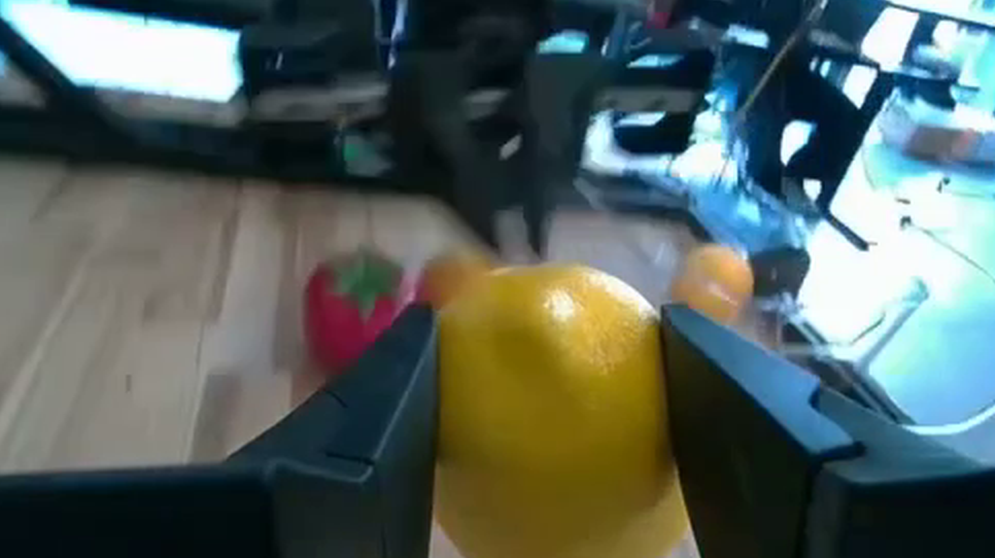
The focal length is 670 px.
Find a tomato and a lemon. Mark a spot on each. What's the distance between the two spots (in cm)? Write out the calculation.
Tomato: at (359, 289), depth ≈ 36.2 cm
Lemon: at (561, 515), depth ≈ 9.5 cm
Difference across the image ≈ 8.5 cm
Depth difference = 36.2 − 9.5 = 26.7 cm
Straight-line distance = √(difference across the image² + depth difference²) = √(8.5² + 26.7²) = 28.0 cm
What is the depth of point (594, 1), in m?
0.95
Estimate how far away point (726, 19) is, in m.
2.38
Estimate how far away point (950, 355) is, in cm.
241.2
